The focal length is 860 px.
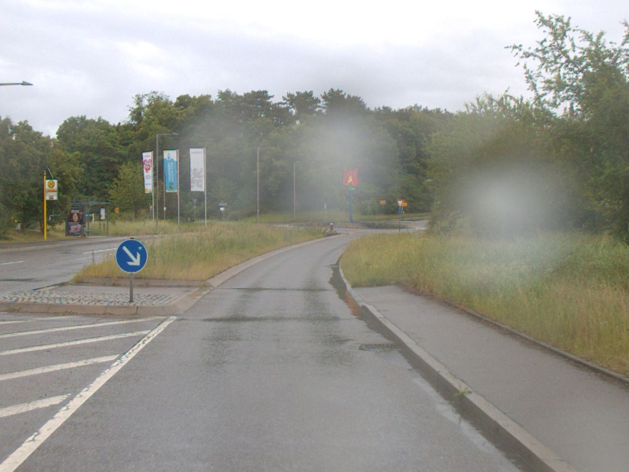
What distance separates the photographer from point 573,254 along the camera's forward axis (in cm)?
1892

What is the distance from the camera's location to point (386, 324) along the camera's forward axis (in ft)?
43.7

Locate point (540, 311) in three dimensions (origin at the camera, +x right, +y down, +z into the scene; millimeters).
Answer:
(2933, 935, 11428)

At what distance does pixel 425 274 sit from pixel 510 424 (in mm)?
13367

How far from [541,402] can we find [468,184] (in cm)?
3237

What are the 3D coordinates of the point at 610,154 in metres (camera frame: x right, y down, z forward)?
(8.43, -2.23, 25.22)

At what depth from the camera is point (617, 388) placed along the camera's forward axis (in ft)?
25.2

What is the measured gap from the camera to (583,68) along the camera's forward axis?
25928 mm

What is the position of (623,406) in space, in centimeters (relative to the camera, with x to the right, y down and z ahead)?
(243, 128, 697)

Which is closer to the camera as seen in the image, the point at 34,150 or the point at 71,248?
the point at 71,248

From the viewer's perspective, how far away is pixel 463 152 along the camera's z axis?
39.6 meters

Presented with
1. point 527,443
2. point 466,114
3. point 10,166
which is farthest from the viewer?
point 10,166

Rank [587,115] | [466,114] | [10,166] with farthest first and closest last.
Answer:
[10,166] > [466,114] > [587,115]

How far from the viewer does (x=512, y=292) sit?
13.0m

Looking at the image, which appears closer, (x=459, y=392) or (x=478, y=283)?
(x=459, y=392)

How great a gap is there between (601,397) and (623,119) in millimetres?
19678

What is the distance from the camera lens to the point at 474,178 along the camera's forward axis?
39012mm

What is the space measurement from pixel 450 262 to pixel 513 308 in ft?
21.8

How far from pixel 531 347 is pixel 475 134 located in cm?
3205

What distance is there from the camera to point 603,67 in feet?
84.4

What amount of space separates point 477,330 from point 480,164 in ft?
101

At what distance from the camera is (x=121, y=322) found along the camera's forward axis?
13.2m

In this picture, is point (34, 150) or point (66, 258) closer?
point (66, 258)
